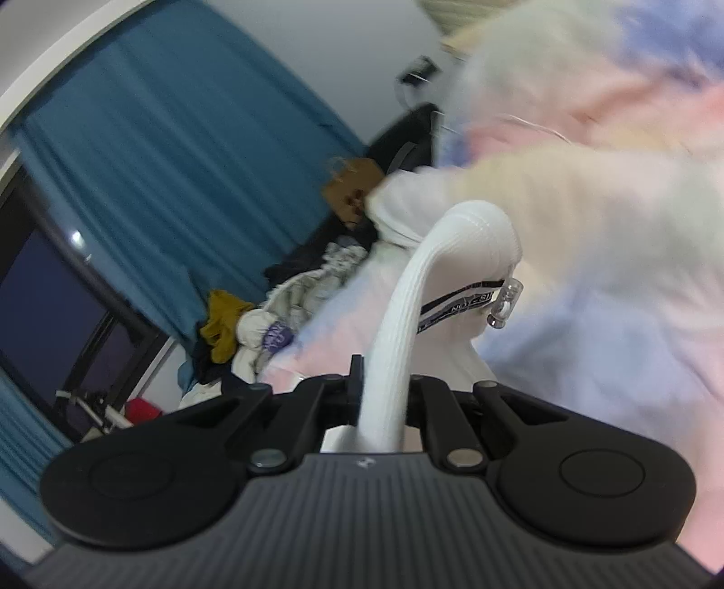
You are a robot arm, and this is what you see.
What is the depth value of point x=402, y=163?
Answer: 1217 millimeters
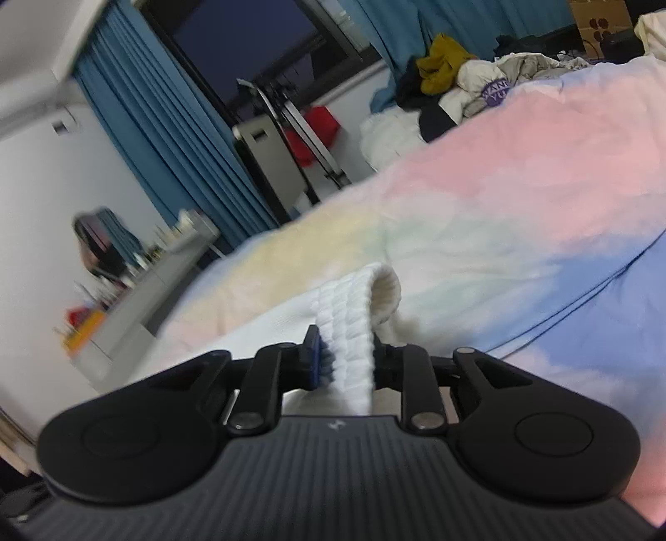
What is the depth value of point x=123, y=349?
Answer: 1114 millimeters
